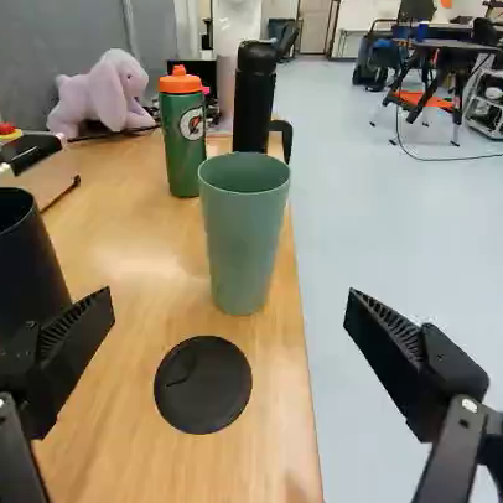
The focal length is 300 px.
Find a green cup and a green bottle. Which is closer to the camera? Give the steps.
Green cup: pixel (245, 183), depth: about 33.0 cm
Green bottle: pixel (182, 107), depth: about 47.2 cm
Compare the depths: 33.0 < 47.2
Closer to the camera: green cup
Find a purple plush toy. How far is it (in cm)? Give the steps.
Pixel: (104, 94)
Endpoints: (59, 98), (146, 85)
Apparent size = sqrt((146 - 59)^2 + (98 - 85)^2) = 88 px
Physical size: about 22.5 cm
Distance from the camera = focal length * physical size / apparent size = 300 * 22.5 / 88 = 76.7 cm
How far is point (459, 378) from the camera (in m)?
0.110
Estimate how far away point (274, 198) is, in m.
0.252
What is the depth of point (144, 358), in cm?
30.1
